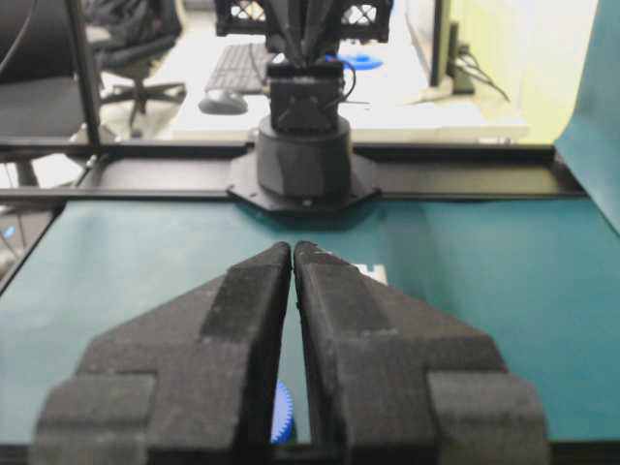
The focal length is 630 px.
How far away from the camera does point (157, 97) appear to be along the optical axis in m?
2.826

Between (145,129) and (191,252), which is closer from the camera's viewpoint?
(191,252)

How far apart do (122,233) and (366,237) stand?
262mm

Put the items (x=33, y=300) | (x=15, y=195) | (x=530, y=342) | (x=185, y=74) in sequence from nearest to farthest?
(x=530, y=342)
(x=33, y=300)
(x=15, y=195)
(x=185, y=74)

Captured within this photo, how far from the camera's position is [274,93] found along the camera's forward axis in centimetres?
57.5

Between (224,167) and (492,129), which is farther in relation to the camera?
(492,129)

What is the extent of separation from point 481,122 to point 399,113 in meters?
0.135

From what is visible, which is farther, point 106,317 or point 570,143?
point 570,143

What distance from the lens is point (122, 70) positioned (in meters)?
2.538

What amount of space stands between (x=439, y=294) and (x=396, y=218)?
14.3 cm

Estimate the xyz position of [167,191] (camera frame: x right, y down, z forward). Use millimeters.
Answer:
(-165, -60, 746)

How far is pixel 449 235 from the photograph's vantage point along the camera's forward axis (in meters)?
0.676

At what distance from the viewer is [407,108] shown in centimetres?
108.3

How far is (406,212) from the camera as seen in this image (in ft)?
2.354

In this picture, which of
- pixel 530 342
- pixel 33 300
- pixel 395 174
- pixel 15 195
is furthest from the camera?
pixel 395 174

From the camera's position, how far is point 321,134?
2.030 ft

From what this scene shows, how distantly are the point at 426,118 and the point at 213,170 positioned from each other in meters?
0.409

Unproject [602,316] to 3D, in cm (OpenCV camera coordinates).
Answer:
(26.3, 6.6, 56.0)

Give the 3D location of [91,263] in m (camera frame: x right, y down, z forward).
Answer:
(-0.214, 0.021, 0.629)

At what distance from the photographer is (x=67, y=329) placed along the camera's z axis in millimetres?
543

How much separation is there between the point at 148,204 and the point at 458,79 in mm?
708

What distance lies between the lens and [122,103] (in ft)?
9.591

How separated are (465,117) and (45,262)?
706 mm
